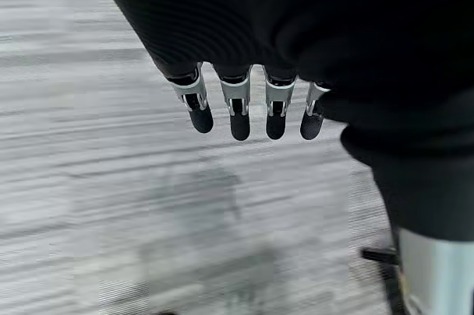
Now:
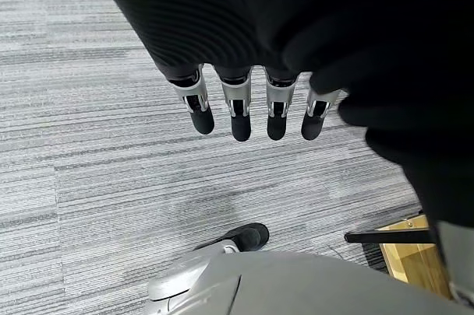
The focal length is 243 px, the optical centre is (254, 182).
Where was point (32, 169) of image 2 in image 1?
[47, 177]
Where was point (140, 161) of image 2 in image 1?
[156, 170]
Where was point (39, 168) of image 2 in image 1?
[54, 176]
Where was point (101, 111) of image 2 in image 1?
[119, 117]
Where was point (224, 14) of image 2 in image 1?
on the gripper
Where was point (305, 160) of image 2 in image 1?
[322, 173]
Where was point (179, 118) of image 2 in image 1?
hidden
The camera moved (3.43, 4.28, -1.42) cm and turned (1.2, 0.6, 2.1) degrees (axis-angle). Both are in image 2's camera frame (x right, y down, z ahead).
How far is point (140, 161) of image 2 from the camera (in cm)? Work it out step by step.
Match in image 1: (156, 170)
Lens distortion: small
With the camera's turn undone = (156, 170) rotated by (-1.2, -0.6, -2.1) degrees = (153, 179)
Disparity in y = 179 - 161 = 18 px
Pixels from centre = 179 - 182 = -3 px
Depth = (focal length · move down - pixels from centre · move ahead) / disparity = (243 · 4.28 - (-3) · (-1.42)) / 18 = (1040.04 - 4.26) / 18 = 1035.78 / 18 = 57.5 cm
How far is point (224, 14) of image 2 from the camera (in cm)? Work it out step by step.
Match in image 1: it moves with the camera, so can't triangulate
Depth by eye ≈ 5.8 cm
